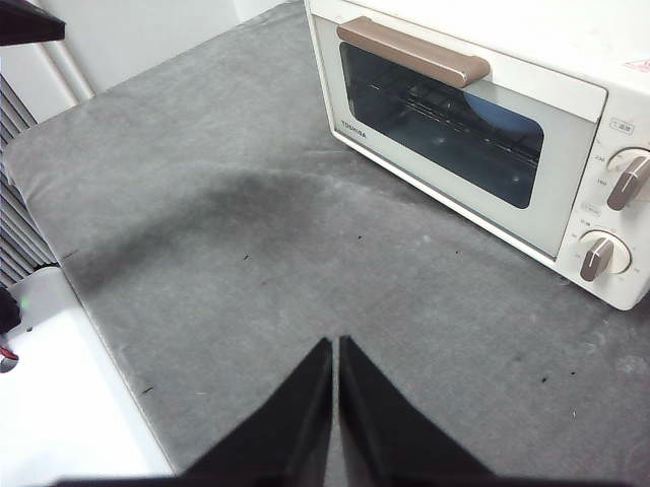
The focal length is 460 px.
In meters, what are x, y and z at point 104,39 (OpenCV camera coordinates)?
(-0.672, -0.597, 1.350)

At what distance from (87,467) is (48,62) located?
1.323 m

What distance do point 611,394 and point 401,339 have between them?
0.160 m

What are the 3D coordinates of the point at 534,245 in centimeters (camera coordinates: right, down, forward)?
(17.2, 0.3, 39.2)

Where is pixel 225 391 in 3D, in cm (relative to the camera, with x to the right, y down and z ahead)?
(-9.1, 12.8, 39.2)

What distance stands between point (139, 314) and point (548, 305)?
1.259ft

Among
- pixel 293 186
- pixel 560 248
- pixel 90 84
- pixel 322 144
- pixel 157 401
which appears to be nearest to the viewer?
pixel 560 248

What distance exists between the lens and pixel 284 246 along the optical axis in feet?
1.598

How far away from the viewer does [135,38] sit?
1392mm

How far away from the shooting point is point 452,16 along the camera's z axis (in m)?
0.331

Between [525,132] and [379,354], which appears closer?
[525,132]

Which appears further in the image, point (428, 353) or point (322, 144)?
point (322, 144)

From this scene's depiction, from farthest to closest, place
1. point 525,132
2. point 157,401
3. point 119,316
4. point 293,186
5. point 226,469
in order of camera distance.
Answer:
point 293,186, point 119,316, point 157,401, point 525,132, point 226,469

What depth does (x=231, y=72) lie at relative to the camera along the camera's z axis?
0.745 metres

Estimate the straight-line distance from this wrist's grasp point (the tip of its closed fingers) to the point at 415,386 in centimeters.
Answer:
26.9

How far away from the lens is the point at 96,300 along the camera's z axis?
478 mm

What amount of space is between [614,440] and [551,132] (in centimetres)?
22.0

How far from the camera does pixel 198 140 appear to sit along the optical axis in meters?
0.637

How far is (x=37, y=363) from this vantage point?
43.7 cm

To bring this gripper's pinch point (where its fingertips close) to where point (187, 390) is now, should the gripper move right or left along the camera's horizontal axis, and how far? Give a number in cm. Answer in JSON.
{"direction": "left", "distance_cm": 12.7}

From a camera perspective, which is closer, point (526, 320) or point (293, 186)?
point (526, 320)

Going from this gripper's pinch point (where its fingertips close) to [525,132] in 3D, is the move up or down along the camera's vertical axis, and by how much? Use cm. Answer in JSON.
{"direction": "up", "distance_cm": 10.8}

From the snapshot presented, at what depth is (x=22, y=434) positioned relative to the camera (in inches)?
15.44

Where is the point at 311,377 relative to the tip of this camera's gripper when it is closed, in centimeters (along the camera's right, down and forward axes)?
(-0.6, -0.1, -2.6)

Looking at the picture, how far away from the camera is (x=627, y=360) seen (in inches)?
13.99

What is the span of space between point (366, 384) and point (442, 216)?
40.3cm

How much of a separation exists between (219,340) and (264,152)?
0.886 ft
